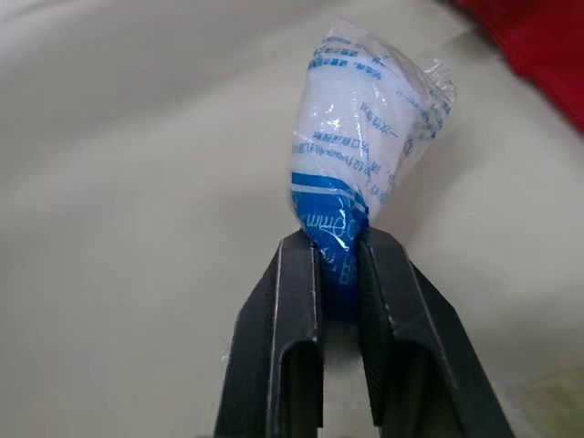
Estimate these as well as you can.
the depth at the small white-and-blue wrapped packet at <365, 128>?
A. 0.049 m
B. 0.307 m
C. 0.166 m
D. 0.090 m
D.
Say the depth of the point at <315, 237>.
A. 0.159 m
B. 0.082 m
B.
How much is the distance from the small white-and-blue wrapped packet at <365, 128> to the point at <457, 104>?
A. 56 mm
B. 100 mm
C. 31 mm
A.
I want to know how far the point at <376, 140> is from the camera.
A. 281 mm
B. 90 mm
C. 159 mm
B.
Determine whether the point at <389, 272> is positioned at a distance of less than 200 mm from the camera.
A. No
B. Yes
B.
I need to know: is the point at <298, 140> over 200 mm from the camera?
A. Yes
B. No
B.
